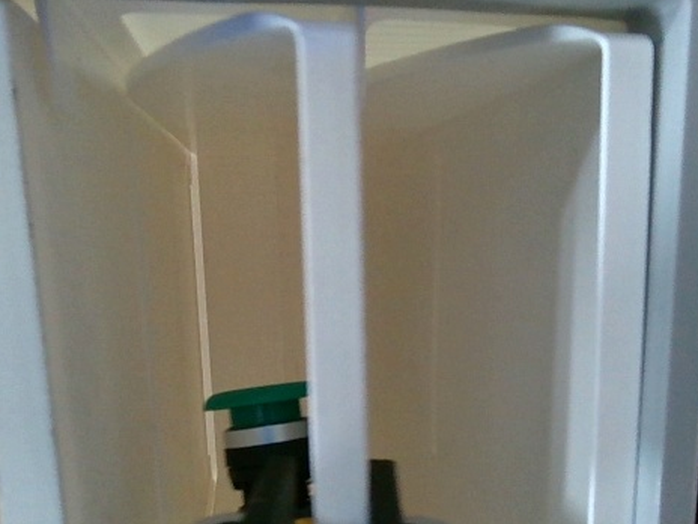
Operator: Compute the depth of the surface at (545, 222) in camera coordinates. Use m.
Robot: About 0.171 metres
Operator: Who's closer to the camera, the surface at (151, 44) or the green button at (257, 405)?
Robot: The surface at (151, 44)
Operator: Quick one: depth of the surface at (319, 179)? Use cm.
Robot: About 12.5 centimetres
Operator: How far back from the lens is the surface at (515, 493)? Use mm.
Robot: About 197 millimetres
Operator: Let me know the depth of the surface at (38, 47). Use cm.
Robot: About 12.1 centimetres
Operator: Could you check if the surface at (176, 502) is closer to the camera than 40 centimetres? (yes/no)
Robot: Yes
